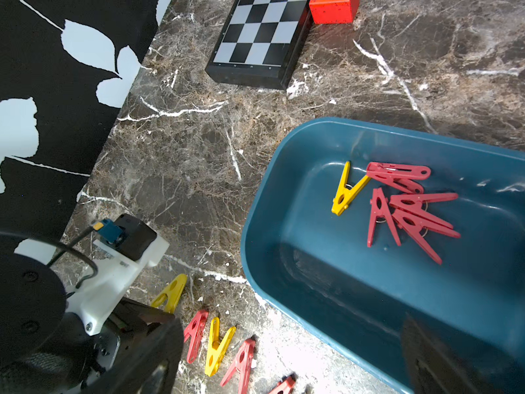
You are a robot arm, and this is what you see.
For the yellow clothespin near (x=345, y=194) to get to the red clothespin near (x=194, y=330), it must be dragged across the image to the left.
Vertical direction of the yellow clothespin near (x=345, y=194) from the red clothespin near (x=194, y=330) in the frame: up
